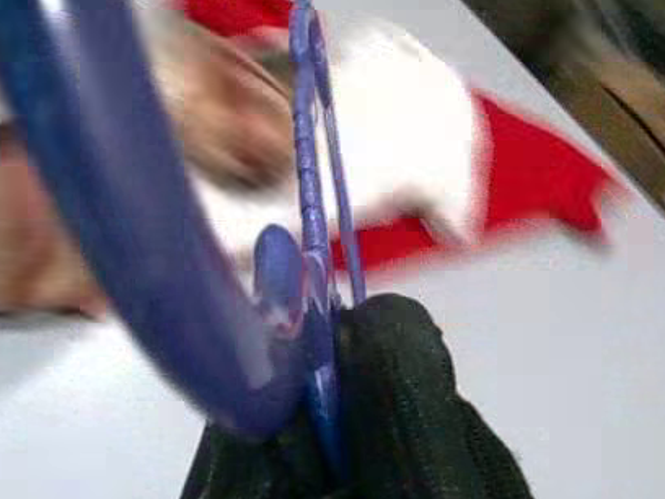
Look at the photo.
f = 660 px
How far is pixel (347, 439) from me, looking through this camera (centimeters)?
6.7 centimeters
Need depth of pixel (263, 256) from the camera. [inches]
3.2 inches
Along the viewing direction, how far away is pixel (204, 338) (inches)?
2.2 inches
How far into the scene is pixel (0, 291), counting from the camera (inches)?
10.3 inches
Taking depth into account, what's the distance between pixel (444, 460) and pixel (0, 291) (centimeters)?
24.8 centimeters
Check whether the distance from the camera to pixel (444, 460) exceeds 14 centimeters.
Nope
